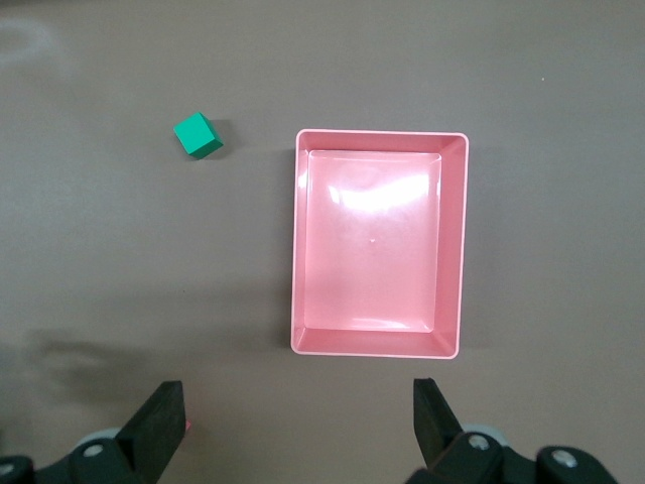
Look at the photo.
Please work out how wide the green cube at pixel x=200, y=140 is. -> About 5.5 centimetres across.
